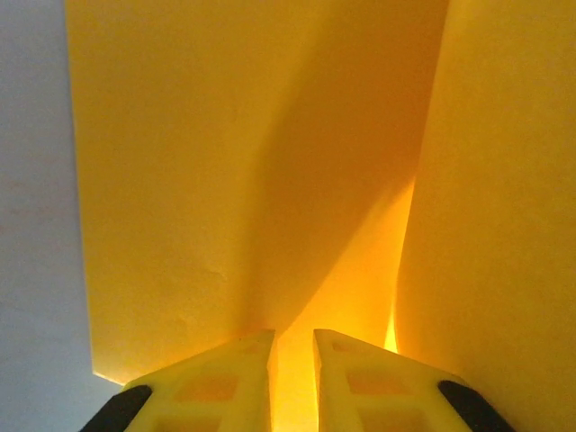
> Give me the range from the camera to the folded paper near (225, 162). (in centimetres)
7.8
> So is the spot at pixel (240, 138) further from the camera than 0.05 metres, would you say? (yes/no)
Yes.
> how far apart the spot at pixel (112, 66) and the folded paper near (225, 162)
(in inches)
1.1
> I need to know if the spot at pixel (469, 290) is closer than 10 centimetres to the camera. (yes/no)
Yes.
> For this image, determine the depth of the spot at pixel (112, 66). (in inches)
2.5
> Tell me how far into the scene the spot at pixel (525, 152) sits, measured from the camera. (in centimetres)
6.1
